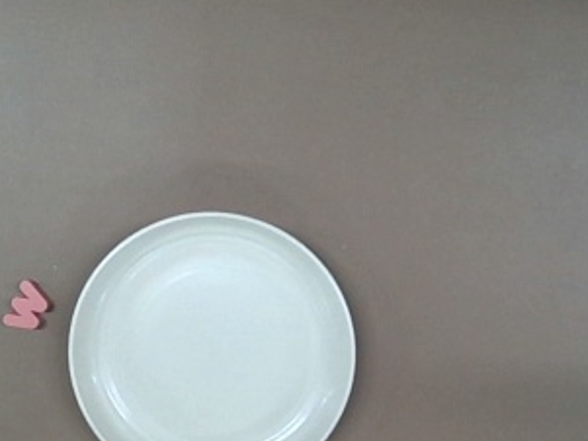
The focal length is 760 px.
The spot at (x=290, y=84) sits fifty-four centimetres from the camera.
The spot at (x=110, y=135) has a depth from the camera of fifty-four centimetres.
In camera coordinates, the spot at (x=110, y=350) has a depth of fifty-three centimetres.
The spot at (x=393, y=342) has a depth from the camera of fifty-five centimetres.
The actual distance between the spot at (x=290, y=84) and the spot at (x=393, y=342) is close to twenty centimetres.
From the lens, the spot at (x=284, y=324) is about fifty-three centimetres away.
